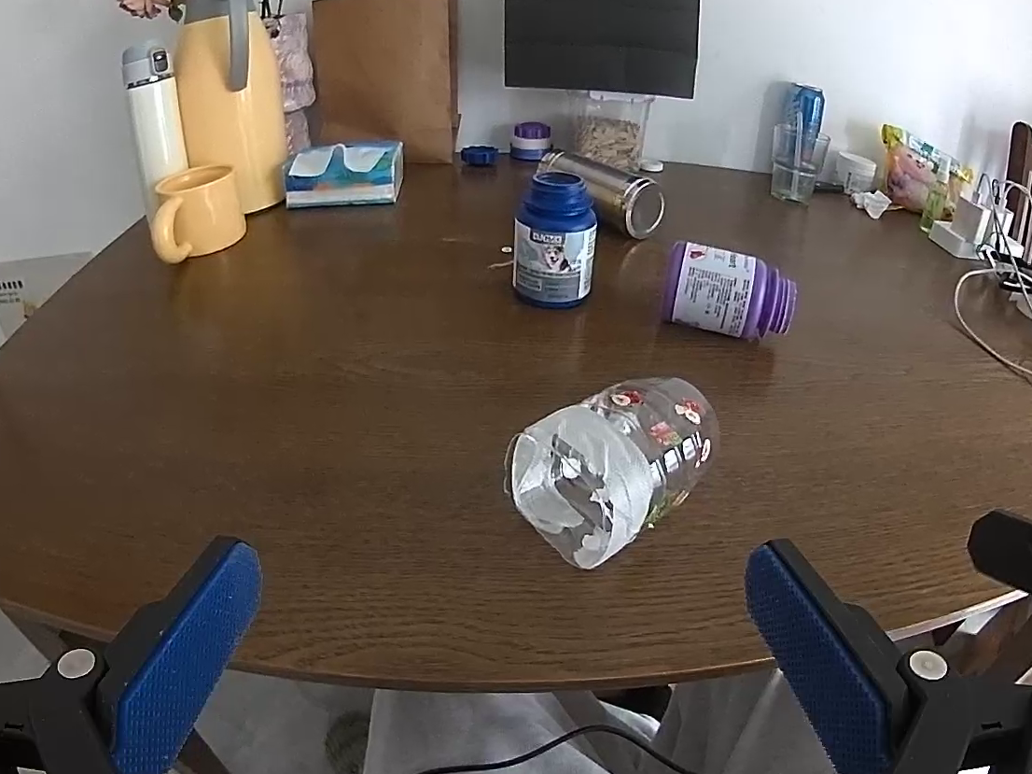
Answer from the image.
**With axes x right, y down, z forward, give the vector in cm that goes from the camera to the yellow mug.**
(-30.4, -16.3, 50.6)

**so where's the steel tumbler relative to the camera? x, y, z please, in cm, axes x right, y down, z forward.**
(11.4, -18.3, 55.1)

